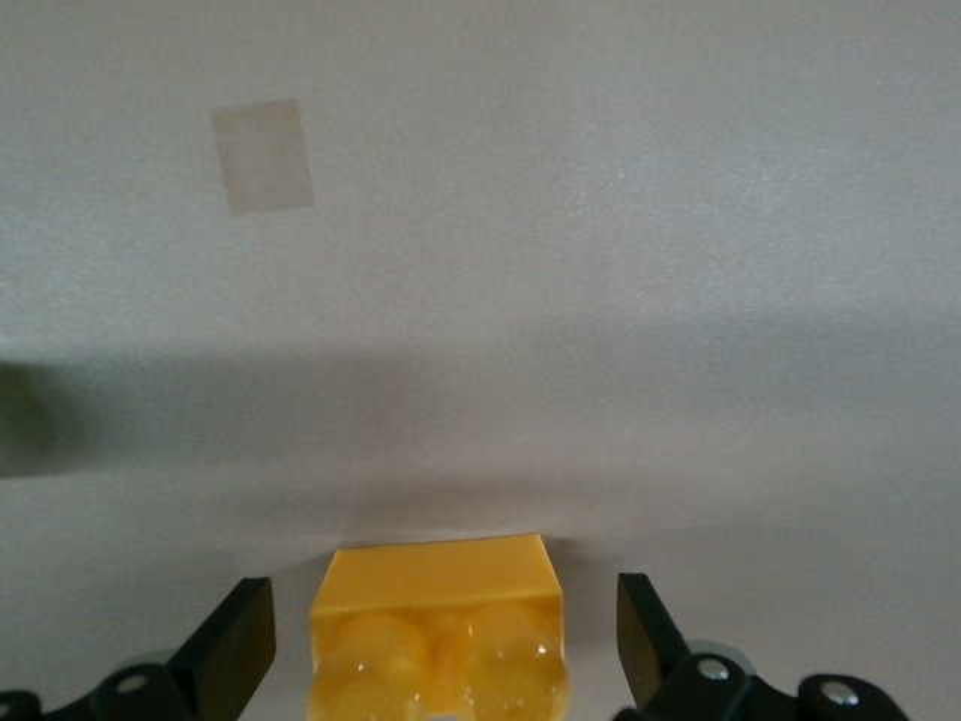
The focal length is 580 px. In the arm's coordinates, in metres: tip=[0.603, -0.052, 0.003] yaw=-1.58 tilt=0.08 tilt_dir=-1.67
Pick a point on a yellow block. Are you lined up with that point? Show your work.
Yellow block: at (425, 630)
Where the gripper would land: (448, 587)
Error right in the picture ≈ -0.006 m
Error up in the picture ≈ -0.001 m
Picture right, in the arm's axes = (cos(yaw), sin(yaw)) = (cos(-1.58), sin(-1.58)) = (-0.009, -1.000)
Picture up, in the arm's axes = (-sin(yaw), cos(yaw)) = (1.000, -0.009)
Move = error right × picture right + error up × picture up = -0.006 × (-0.009, -1.000) + (-0.001) × (1.000, -0.009) = (-0.001, 0.006) m
Goal = tip + move = (0.603, -0.052) + (-0.001, 0.006) = (0.602, -0.046) m
Distance to move = √((-0.001)² + 0.006²) = 0.006 m
Lined up (within 0.02 m)? 0.006 < 0.02, so yes
